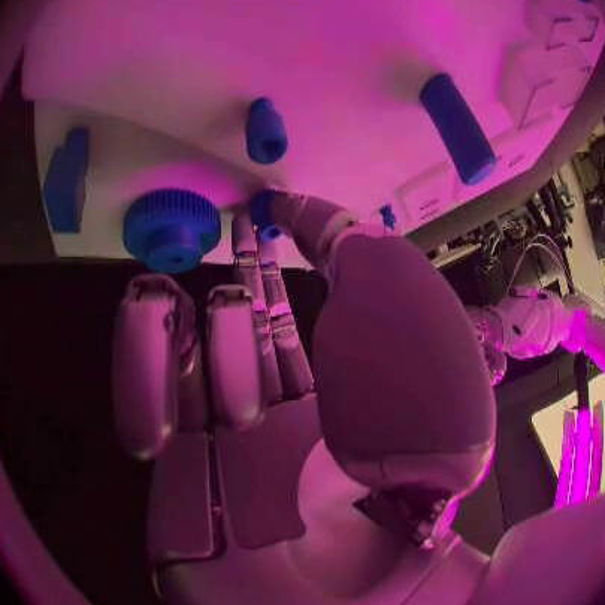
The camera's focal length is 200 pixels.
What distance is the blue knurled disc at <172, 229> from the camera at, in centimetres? 8.8 centimetres
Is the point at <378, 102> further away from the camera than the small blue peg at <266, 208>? no
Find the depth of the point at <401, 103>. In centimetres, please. 6.1 centimetres
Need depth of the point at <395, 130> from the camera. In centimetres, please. 7.8 centimetres
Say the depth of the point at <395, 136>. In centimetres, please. 8.3 centimetres
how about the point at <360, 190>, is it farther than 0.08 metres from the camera yes
